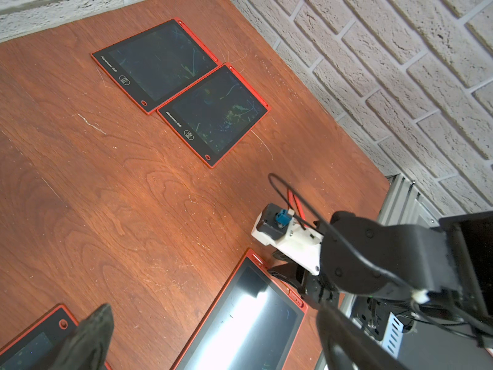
The writing tablet at 247,330: left or right of the hand? -> Right, that's it.
By how much should the gripper move forward to bring its tips level with the writing tablet at 247,330? -> Around 12.9 cm forward.
on the wrist cam picture how far up or down is the writing tablet at 247,330 from where the fingers aim -> It's 23.3 cm down.
